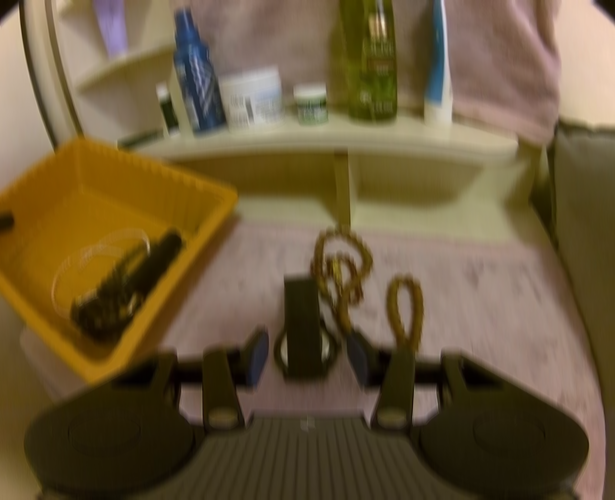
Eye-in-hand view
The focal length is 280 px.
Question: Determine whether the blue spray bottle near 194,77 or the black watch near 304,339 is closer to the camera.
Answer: The black watch.

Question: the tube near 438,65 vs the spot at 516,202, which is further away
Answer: The spot at 516,202.

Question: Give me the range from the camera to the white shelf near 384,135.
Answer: 215 mm.

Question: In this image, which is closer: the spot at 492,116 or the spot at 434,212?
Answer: The spot at 492,116.

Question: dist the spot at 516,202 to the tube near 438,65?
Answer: 206 mm.

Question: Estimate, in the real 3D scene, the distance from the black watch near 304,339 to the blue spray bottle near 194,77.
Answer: 279 mm.

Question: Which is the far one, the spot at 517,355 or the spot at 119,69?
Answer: The spot at 119,69.

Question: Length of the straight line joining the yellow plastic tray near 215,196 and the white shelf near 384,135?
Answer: 169 mm.

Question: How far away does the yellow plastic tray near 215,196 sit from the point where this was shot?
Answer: 272 mm.

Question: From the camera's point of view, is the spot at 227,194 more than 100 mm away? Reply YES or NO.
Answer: YES.

